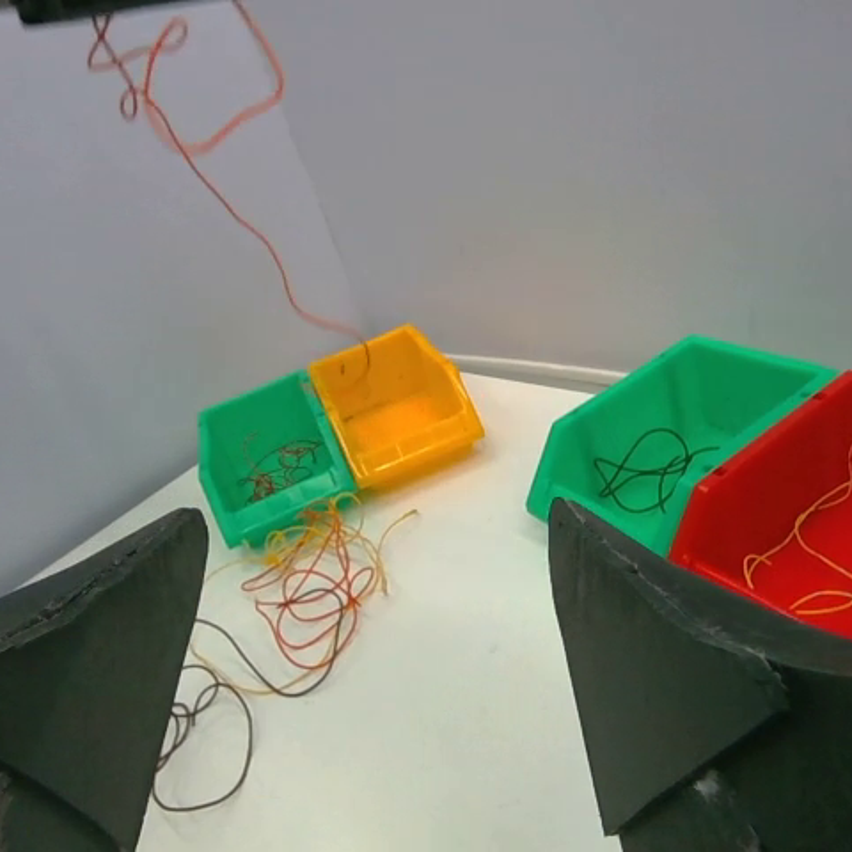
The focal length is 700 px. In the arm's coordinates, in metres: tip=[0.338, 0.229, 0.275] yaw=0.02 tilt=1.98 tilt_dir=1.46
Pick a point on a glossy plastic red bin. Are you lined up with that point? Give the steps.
Glossy plastic red bin: pixel (744, 506)
Going straight down, the gripper lands: below the picture
Error right in the picture ≈ 0.153 m
Error up in the picture ≈ 0.220 m
Picture right, in the arm's axes = (cos(yaw), sin(yaw)) = (cos(0.02), sin(0.02)) = (1.000, 0.020)
Picture up, in the arm's axes = (-sin(yaw), cos(yaw)) = (-0.020, 1.000)
Move = error right × picture right + error up × picture up = 0.153 × (1.000, 0.020) + 0.220 × (-0.020, 1.000) = (0.149, 0.223) m
Goal = tip + move = (0.338, 0.229) + (0.149, 0.223) = (0.487, 0.452) m
Distance to move = √(0.149² + 0.223²) = 0.268 m
Lined up (within 0.02 m)? 0.268 ≥ 0.02, so no
